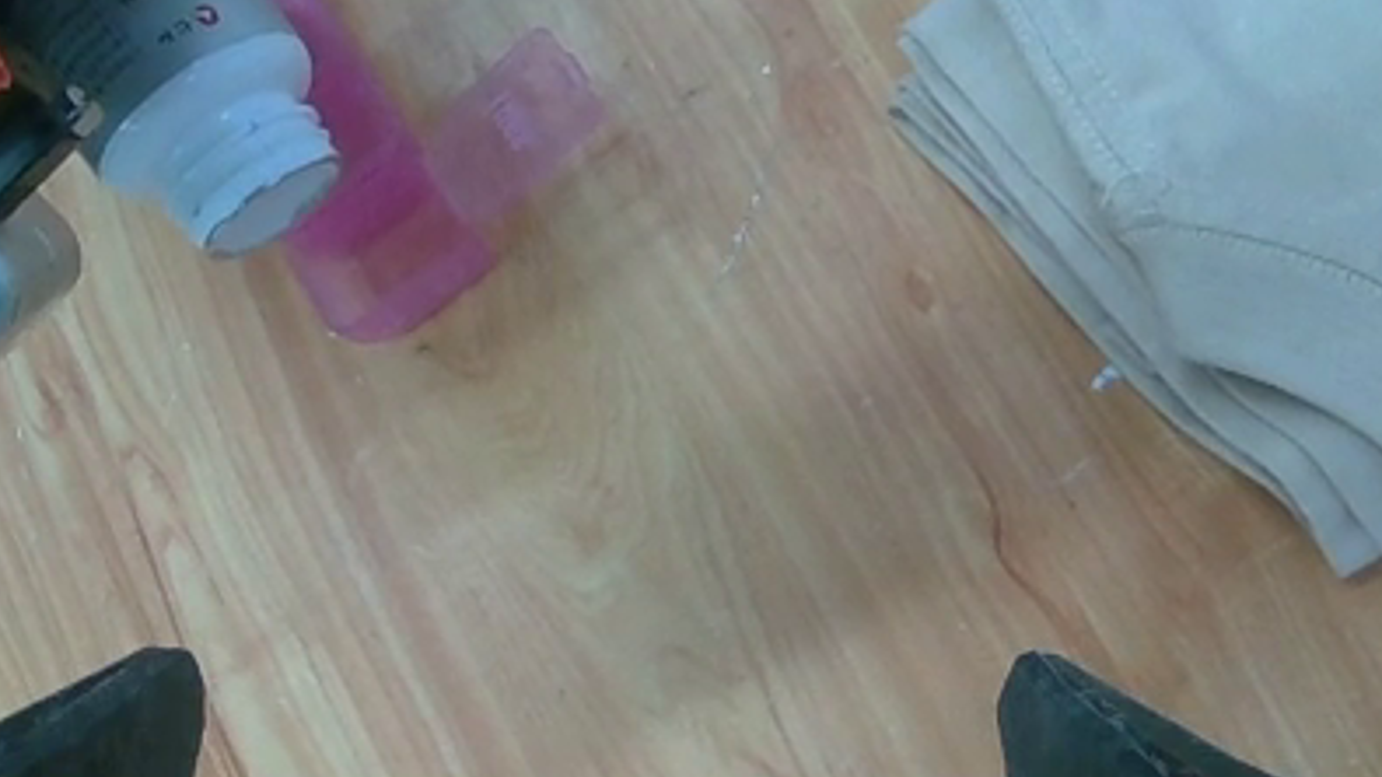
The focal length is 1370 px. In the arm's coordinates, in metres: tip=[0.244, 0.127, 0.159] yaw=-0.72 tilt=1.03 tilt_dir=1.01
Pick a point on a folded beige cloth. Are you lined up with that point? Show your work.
Folded beige cloth: pixel (1366, 103)
Going straight down, the gripper lands at: (795, 698)
Gap right in the picture ~ 0.112 m
Gap up in the picture ~ 0.107 m
Picture right, in the arm's axes = (cos(yaw), sin(yaw)) = (cos(-0.72), sin(-0.72)) = (0.752, -0.659)
Picture up, in the arm's axes = (-sin(yaw), cos(yaw)) = (0.659, 0.752)
Move = gap right * picture right + gap up * picture up = 0.112 * (0.752, -0.659) + 0.107 * (0.659, 0.752) = (0.155, 0.007) m
Target = tip + move = (0.244, 0.127) + (0.155, 0.007) = (0.399, 0.134) m
Length of the move = sqrt(0.155**2 + 0.007**2) = 0.155 m
Lined up (within 0.02 m)? 0.155 >= 0.02, so no
